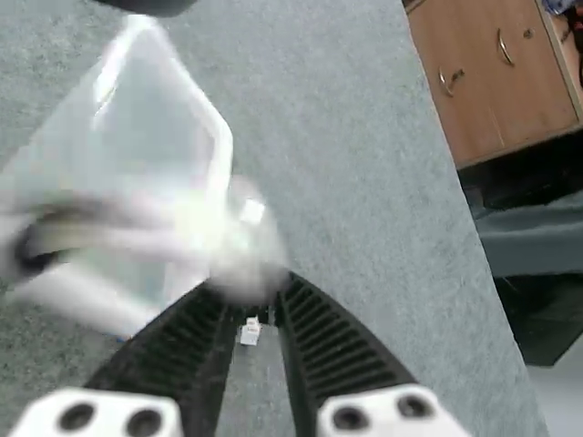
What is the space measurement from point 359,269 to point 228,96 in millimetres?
214

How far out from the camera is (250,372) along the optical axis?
0.349 metres

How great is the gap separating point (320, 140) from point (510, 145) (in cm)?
96.6

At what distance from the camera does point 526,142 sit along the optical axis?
1.150 m

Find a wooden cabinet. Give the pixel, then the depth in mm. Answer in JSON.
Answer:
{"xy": [483, 74], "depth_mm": 1179}

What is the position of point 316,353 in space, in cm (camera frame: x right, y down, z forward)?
(0.7, 3.2, 9.5)

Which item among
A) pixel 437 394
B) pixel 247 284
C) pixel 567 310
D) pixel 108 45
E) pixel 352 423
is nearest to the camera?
pixel 352 423

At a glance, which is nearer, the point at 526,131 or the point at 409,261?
the point at 409,261

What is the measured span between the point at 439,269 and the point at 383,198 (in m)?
0.108

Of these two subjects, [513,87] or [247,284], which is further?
[513,87]

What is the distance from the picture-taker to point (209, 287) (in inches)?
4.64

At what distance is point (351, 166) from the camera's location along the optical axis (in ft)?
1.456

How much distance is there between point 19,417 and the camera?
27.0cm

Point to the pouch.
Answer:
[138, 174]

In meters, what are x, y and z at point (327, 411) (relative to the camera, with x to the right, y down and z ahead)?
(0.007, 0.036, 0.075)

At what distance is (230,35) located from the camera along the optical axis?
15.76 inches

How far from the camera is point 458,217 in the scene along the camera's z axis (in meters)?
0.512

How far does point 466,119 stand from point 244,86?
103.2 centimetres

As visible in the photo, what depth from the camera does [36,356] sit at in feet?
0.922
